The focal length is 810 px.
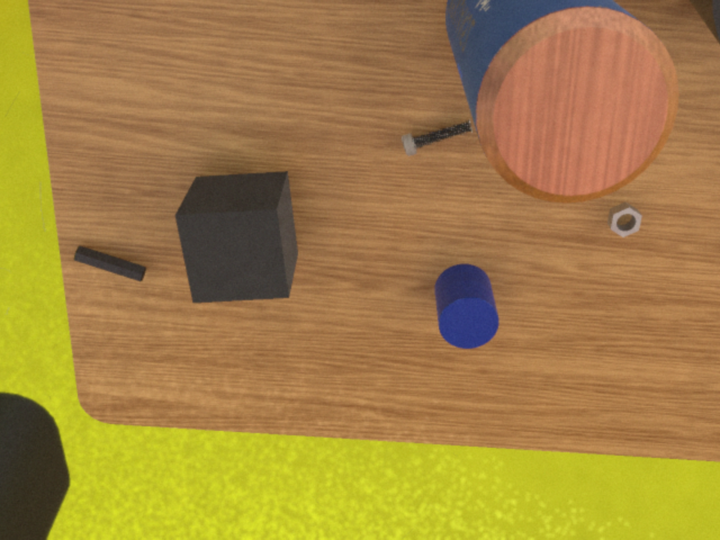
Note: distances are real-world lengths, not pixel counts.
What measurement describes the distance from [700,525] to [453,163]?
0.266 meters

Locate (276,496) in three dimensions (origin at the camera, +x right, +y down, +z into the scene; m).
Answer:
(-0.047, 0.127, 0.456)

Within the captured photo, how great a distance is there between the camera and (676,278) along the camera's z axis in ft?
1.256

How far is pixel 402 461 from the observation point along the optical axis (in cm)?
44.2

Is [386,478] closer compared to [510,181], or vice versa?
[510,181]

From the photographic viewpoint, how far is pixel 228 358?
1.351 feet

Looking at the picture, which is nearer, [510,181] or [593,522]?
[510,181]

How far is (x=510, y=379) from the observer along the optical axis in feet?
1.357

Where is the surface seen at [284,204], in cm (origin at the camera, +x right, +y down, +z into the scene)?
(-3.2, -2.8, 34.6)

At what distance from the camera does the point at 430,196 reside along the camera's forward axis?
366 millimetres

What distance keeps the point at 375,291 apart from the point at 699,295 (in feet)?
0.512

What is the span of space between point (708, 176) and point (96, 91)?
0.269m

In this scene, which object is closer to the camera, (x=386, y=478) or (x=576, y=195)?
(x=576, y=195)

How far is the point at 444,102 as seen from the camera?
1.134 feet

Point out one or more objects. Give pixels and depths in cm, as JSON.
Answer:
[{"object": "bolt", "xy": [433, 137], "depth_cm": 34.6}, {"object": "cylinder", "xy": [466, 306], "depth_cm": 35.6}, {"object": "can", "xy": [564, 92], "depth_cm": 20.6}, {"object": "nut", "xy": [628, 226], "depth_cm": 36.7}, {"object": "block", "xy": [239, 236], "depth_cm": 33.3}]

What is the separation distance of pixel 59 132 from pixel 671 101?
0.259m

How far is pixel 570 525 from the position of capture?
1.514 feet

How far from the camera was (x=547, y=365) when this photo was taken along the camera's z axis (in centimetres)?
40.9
